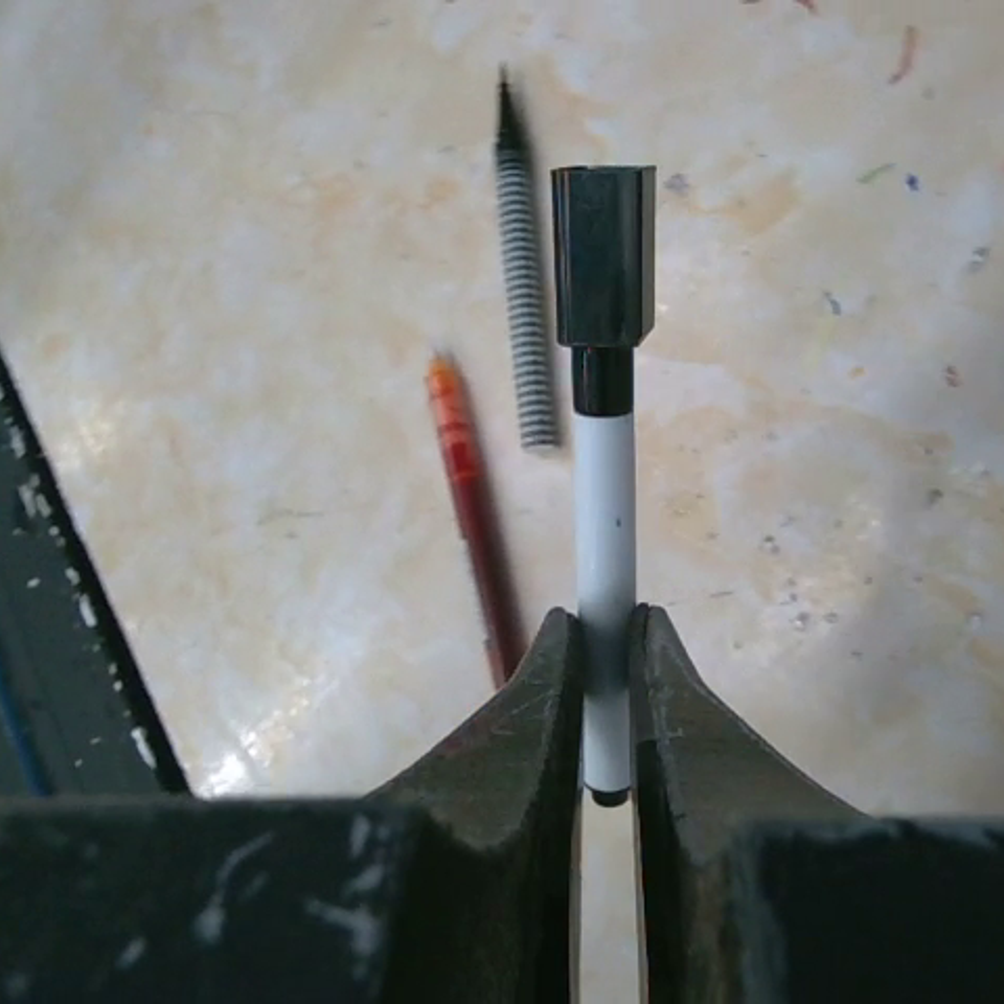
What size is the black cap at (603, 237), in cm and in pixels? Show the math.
True size ≈ 2.2 cm
Endpoints: (603, 168), (603, 346)
Size in pixels = 346 - 168 = 178 px
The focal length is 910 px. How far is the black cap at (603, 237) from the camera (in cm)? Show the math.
Distance = focal length × true size / size in pixels = 910 × 2.2 / 178 = 11.2 cm
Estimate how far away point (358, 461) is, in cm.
29.6
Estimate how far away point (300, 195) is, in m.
0.32
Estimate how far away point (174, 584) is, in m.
0.33
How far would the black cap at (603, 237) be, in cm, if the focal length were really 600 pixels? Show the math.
Distance = focal length × true size / size in pixels = 600 × 2.2 / 178 = 7.4 cm
